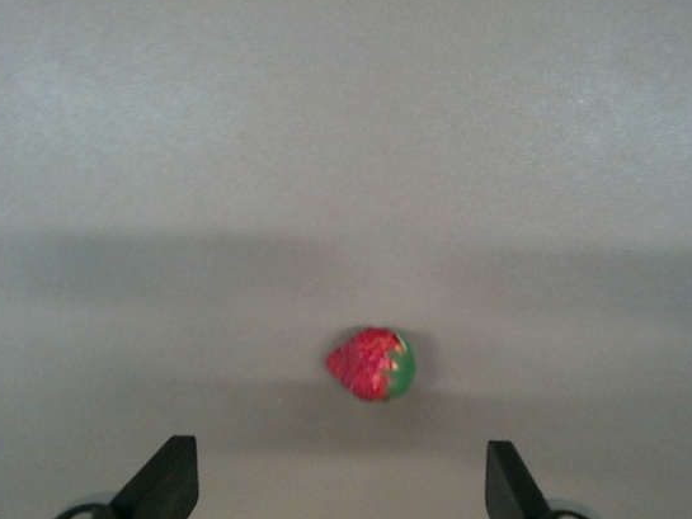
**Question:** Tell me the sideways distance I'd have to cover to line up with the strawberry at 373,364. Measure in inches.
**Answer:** 0.4 inches right

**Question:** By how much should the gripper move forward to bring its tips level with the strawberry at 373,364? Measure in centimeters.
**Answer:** About 3.9 centimeters

